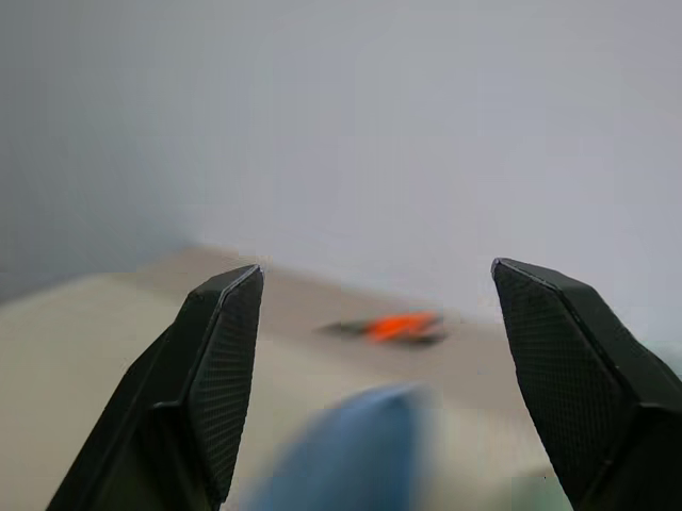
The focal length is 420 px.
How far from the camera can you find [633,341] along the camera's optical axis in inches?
2.51

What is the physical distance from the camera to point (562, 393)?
7.1 centimetres

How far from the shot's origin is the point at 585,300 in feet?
0.23

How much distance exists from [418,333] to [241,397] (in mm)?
532

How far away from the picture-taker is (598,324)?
0.219 ft

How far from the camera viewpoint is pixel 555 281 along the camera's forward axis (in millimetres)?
78

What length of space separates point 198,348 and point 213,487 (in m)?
0.02

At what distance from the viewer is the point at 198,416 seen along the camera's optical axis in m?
0.06

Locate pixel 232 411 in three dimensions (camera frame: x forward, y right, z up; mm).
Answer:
(75, -18, -28)

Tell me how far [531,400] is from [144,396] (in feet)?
0.23

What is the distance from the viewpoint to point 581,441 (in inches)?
2.60

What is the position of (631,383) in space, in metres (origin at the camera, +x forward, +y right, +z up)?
(0.058, 0.041, -0.018)

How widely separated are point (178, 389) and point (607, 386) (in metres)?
0.06

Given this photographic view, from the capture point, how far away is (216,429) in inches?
2.64

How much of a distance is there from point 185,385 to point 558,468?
0.210 feet

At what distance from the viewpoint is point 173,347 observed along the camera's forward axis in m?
0.07

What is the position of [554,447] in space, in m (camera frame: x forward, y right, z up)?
(0.073, 0.039, -0.034)

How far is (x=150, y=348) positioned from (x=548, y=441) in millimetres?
71
